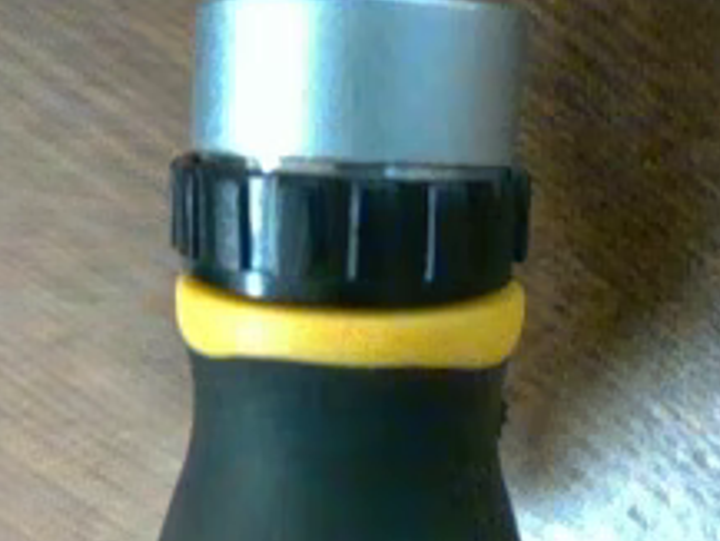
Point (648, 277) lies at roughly 100 millimeters from the camera.
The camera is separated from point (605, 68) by 94 millimeters.
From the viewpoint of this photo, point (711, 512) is 106 millimeters away.
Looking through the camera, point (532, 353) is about 104 millimeters away.
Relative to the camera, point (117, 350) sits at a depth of 112 millimeters.
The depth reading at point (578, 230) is 99 millimeters.
